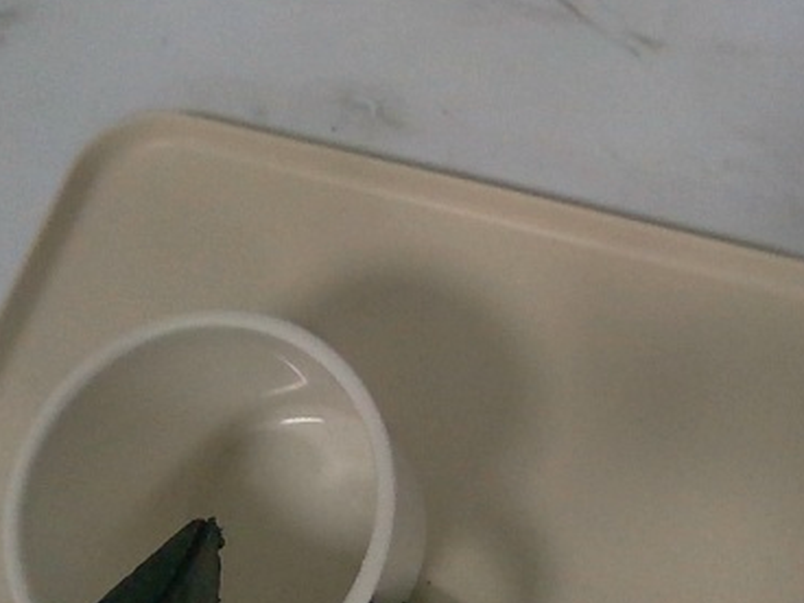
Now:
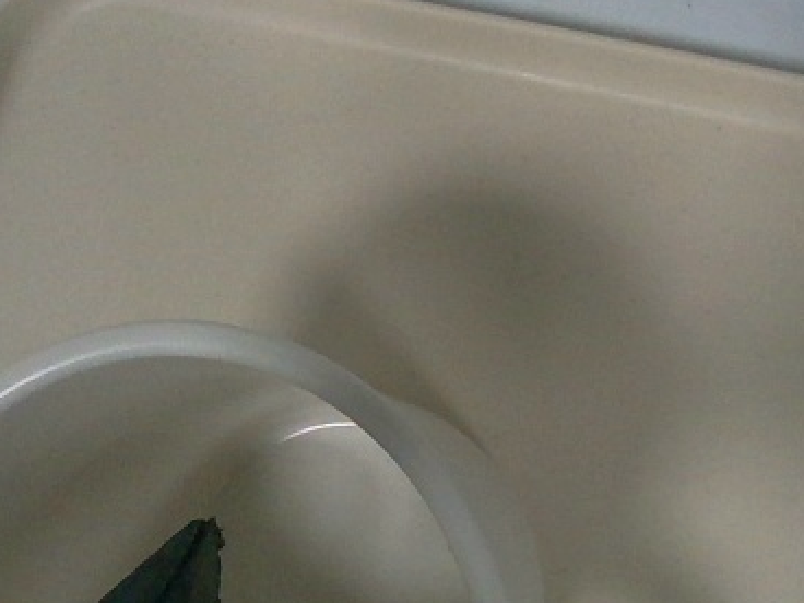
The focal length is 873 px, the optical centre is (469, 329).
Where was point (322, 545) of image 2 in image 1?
[281, 501]
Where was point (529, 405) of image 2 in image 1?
[425, 412]
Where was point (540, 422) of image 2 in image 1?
[432, 423]
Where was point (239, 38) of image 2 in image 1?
[248, 173]
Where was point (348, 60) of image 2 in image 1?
[320, 190]
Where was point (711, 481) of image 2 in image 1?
[540, 463]
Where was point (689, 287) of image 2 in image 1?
[531, 340]
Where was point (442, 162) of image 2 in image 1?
[377, 257]
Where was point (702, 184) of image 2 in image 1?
[542, 277]
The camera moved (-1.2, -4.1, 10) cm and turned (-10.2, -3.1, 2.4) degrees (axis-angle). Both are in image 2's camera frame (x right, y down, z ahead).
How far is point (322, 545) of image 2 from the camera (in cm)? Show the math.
Match in image 1: (281, 501)
Lens distortion: small
Corrected for the turn = (281, 501) rotated by (10.2, 3.1, -2.4) degrees = (337, 349)
Disparity in y = 349 - 545 = -196 px
Pixels from centre = 349 - 329 = 20 px
Depth = (focal length * move down - pixels from centre * move ahead) / disparity = (873 * (-4.1) - 20 * 10) / (-196) = (-3579.3 - 200) / (-196) = -3779.3 / (-196) = 19.3 cm
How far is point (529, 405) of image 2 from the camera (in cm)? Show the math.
Match in image 1: (425, 412)
Lens distortion: small
Corrected for the turn = (425, 412) rotated by (10.2, 3.1, -2.4) degrees = (473, 257)
Disparity in y = 257 - 405 = -148 px
Pixels from centre = 257 - 329 = -72 px
Depth = (focal length * move down - pixels from centre * move ahead) / disparity = (873 * (-4.1) - (-72) * 10) / (-148) = (-3579.3 - (-720)) / (-148) = -2859.3 / (-148) = 19.3 cm
